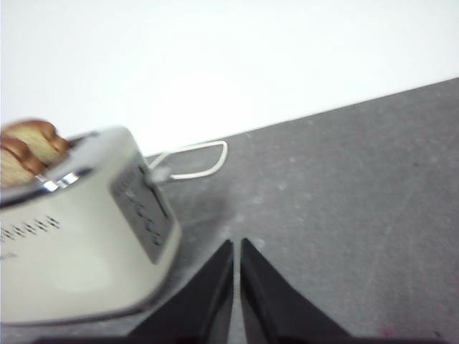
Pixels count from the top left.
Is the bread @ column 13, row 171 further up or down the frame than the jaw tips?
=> up
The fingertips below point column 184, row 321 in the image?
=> no
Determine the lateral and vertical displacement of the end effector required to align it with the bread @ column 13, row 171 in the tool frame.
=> left: 8.7 inches, down: 1.8 inches
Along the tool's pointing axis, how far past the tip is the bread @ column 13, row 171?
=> approximately 7.7 inches
